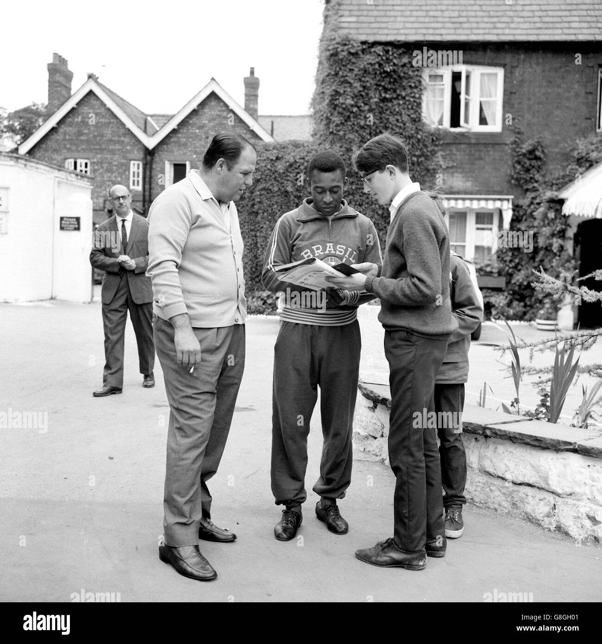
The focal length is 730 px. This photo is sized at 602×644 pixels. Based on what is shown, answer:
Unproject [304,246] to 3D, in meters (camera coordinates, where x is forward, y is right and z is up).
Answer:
(4.20, 0.02, 0.44)

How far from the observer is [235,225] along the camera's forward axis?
156 inches

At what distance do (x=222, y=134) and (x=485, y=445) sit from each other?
244 centimetres

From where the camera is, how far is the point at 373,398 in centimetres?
551

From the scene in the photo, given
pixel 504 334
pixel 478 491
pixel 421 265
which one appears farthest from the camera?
pixel 504 334

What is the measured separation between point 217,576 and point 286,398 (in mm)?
1075

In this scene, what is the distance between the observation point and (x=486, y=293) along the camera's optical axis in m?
18.3

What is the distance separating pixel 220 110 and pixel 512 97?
1569 cm

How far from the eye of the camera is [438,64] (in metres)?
18.4

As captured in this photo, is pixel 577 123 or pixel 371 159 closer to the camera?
pixel 371 159

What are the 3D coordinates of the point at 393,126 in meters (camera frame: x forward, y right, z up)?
(18.11, 2.30, 4.85)

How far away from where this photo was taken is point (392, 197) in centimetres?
372

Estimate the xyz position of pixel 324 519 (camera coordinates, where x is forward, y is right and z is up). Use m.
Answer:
(4.27, 0.14, -1.16)

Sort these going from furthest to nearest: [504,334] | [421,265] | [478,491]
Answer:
[504,334] > [478,491] > [421,265]

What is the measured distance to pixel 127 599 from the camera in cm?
316

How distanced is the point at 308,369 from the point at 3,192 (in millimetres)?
17189

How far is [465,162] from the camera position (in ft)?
61.4

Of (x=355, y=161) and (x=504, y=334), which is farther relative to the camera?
(x=504, y=334)

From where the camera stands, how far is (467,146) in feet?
61.3

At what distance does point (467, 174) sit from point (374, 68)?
357 cm

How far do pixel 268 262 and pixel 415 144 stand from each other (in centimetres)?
1502

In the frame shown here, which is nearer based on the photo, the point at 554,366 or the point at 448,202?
the point at 554,366

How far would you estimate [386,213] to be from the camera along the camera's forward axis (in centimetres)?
1827
